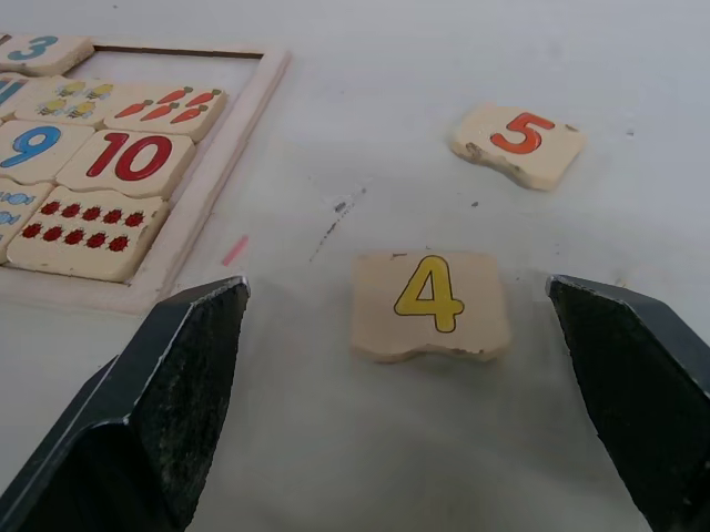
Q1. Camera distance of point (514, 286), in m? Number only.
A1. 0.105

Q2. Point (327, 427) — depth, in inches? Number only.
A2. 3.4

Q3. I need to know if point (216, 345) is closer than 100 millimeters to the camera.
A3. yes

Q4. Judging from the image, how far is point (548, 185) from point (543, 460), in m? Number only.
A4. 0.075

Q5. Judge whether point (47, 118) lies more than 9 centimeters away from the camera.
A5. yes

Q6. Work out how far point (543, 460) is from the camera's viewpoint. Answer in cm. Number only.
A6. 8.1

